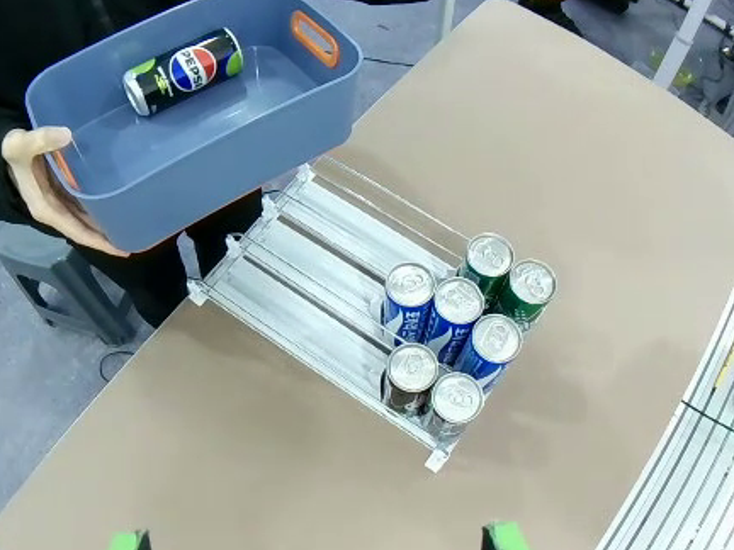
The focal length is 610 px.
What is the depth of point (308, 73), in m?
0.60
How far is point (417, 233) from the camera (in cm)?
78.8
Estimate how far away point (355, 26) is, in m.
2.11
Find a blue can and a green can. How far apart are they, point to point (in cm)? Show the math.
Blue can: pixel (457, 297), depth ≈ 60.5 cm
Green can: pixel (525, 294), depth ≈ 60.3 cm
Gap in the image plane ≈ 7.3 cm
Depth gap = 60.5 - 60.3 = 0.2 cm
Total distance = sqrt(gap in the image plane^2 + depth gap^2) = sqrt(7.3^2 + 0.2^2) = 7.3 cm
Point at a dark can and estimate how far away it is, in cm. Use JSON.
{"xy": [197, 65], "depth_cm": 54.6}
